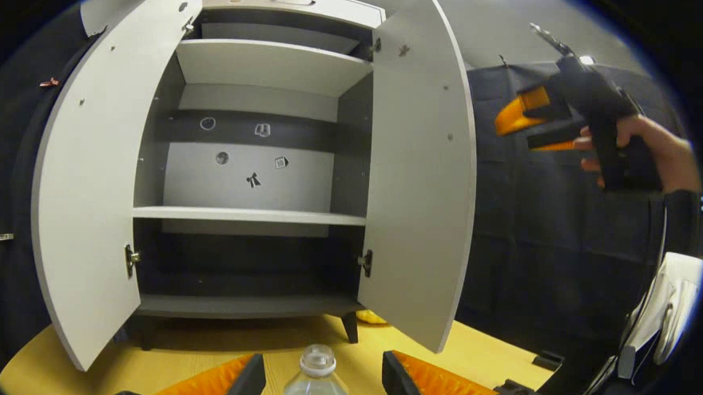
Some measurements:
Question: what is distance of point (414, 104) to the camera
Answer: The camera is 423 mm from point (414, 104).

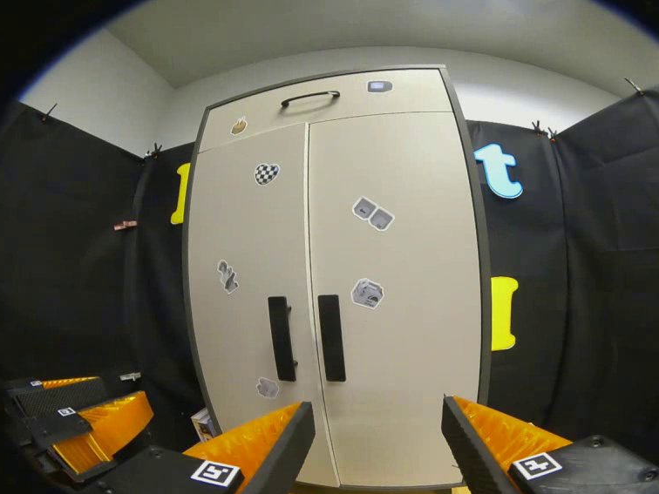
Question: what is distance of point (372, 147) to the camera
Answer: The camera is 412 mm from point (372, 147).

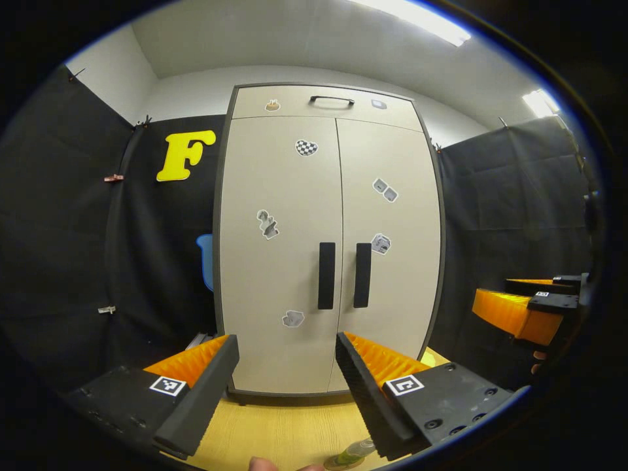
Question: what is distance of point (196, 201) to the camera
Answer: The camera is 885 mm from point (196, 201).

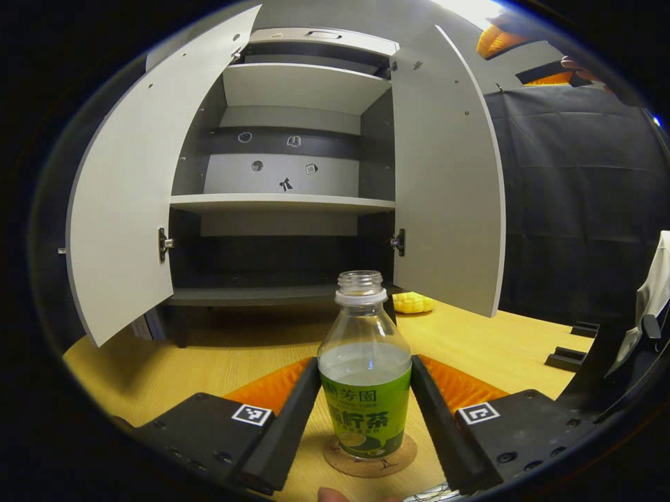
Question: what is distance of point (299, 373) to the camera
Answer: The camera is 120 mm from point (299, 373).

